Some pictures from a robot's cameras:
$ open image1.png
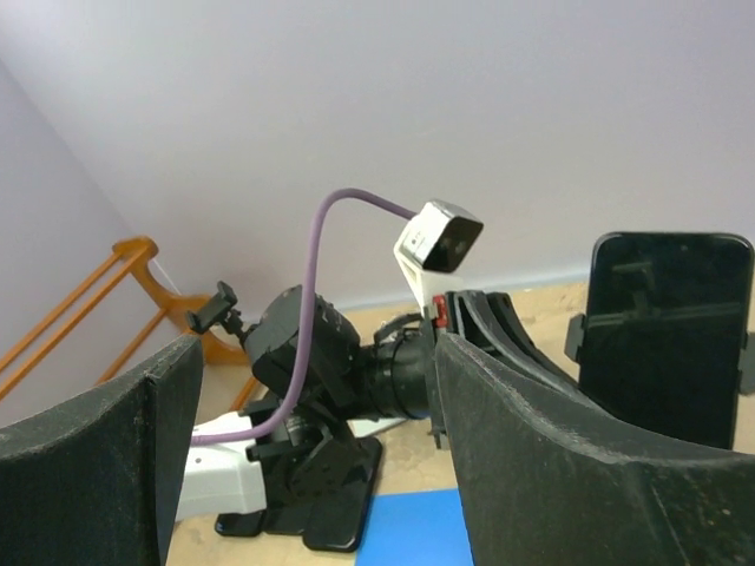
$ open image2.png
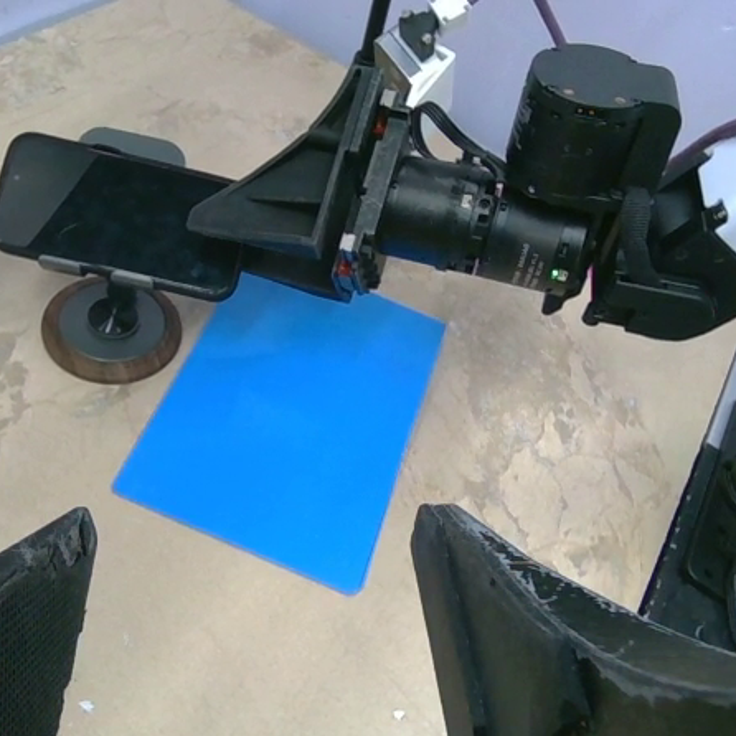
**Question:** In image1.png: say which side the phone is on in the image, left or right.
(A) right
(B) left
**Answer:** (A) right

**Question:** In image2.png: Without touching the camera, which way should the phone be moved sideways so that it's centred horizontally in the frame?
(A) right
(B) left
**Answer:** (A) right

